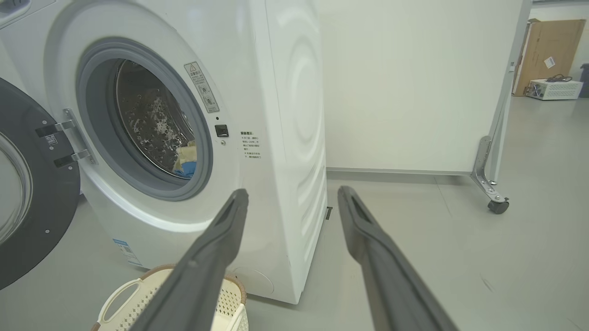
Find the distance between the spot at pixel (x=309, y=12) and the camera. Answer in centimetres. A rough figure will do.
49
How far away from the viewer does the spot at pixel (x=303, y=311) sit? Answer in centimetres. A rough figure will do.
57
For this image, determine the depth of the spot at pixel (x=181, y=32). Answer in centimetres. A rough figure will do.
33
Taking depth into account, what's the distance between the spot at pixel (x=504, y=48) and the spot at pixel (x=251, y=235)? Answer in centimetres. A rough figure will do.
95
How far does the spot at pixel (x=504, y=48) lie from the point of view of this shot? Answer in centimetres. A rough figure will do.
70
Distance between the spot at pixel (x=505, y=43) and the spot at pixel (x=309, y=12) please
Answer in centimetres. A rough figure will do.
67
